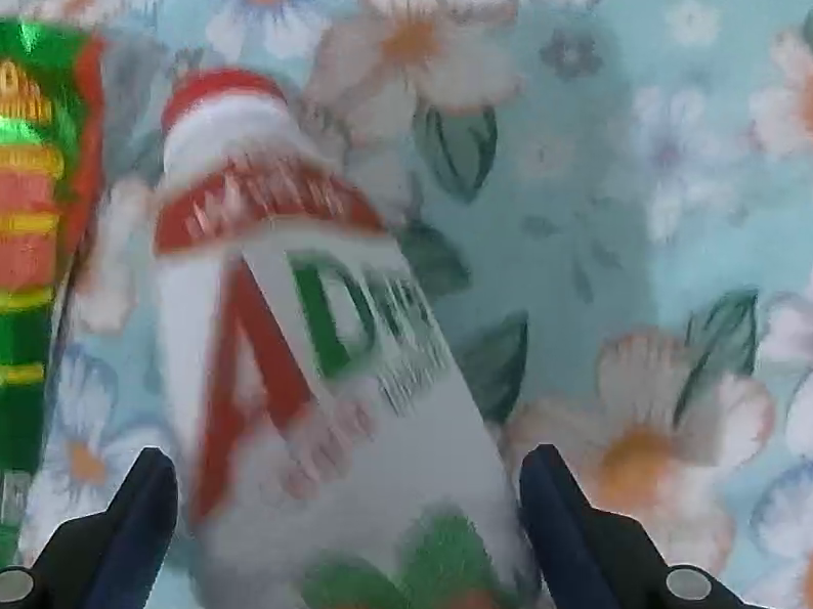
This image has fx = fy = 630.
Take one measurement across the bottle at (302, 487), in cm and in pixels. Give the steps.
True size ≈ 6.0 cm
Edges: (185, 515), (493, 442)
Size in pixels = sqrt((493 - 185)^2 + (515 - 442)^2) = 317 px
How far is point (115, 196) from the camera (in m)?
0.176
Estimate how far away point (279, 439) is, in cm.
10.7
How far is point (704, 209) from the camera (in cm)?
12.6
